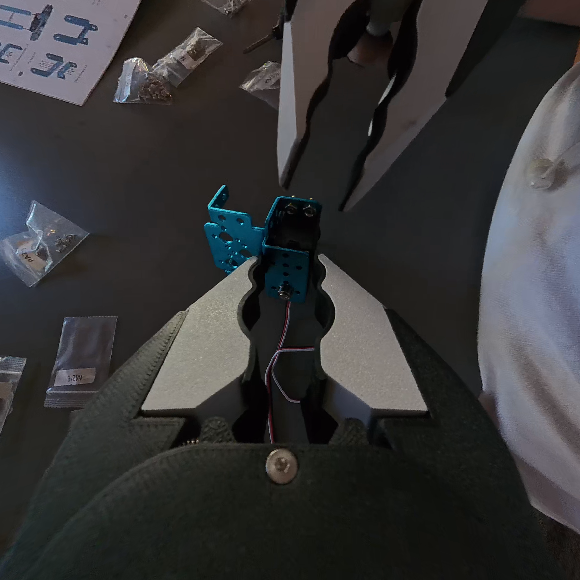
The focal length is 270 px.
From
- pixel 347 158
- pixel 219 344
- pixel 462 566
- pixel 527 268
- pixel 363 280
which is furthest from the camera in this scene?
pixel 347 158

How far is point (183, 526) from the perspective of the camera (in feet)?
0.15

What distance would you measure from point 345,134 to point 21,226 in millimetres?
282

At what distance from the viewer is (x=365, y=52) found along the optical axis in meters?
0.15

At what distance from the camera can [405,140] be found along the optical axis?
12.2cm

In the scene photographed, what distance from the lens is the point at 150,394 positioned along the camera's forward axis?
0.07m

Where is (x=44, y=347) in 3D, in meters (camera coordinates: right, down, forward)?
(-0.179, 0.041, 0.196)

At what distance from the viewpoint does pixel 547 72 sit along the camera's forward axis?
0.20 meters

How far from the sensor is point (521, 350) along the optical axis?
0.14 metres

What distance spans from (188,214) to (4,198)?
6.90 inches

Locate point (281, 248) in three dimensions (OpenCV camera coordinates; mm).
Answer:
(-4, -21, 130)

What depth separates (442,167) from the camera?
7.57 inches

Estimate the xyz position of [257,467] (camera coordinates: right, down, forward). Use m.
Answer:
(-0.006, 0.033, 0.051)

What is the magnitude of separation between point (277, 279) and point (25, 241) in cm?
20.8

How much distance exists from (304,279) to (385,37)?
0.491 feet

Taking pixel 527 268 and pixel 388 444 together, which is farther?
pixel 527 268

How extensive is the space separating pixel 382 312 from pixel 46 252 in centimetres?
25.4

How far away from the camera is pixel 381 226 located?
18.8 centimetres

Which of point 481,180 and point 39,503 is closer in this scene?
point 39,503

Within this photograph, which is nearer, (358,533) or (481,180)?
(358,533)

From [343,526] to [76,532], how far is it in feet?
0.14

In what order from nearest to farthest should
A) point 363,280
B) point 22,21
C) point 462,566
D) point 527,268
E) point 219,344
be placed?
point 462,566 < point 219,344 < point 527,268 < point 363,280 < point 22,21

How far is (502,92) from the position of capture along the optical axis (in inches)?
7.86
